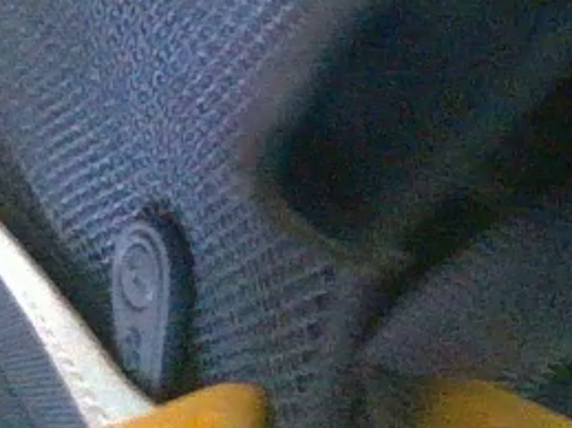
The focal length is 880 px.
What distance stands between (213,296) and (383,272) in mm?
25

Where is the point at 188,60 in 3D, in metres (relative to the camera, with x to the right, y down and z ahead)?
(-0.011, -0.017, 0.098)

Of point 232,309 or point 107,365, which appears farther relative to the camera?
point 107,365

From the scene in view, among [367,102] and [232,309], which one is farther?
[232,309]

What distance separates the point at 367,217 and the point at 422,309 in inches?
0.43

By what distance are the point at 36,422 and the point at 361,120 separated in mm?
94

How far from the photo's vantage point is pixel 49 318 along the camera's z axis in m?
0.134

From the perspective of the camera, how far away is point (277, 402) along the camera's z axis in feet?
0.296

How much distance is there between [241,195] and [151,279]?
0.021 meters

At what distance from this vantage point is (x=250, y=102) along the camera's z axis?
0.089 m

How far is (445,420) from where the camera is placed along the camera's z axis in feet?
0.268

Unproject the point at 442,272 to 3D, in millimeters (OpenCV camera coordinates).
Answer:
(15, 5, 84)

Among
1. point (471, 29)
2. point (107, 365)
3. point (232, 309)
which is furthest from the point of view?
point (107, 365)

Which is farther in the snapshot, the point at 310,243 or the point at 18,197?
the point at 18,197

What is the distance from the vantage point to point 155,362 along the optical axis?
110 mm

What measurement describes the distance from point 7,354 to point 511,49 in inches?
4.30

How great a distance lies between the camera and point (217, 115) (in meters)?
0.095

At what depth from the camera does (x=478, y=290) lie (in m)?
0.084

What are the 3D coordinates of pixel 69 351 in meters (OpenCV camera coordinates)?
(-0.031, 0.020, 0.130)

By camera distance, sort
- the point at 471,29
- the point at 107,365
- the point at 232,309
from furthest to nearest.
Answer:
the point at 107,365 > the point at 232,309 > the point at 471,29

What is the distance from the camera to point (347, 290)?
8.4 centimetres

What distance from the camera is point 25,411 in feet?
0.493

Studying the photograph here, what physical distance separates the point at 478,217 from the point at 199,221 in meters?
0.034
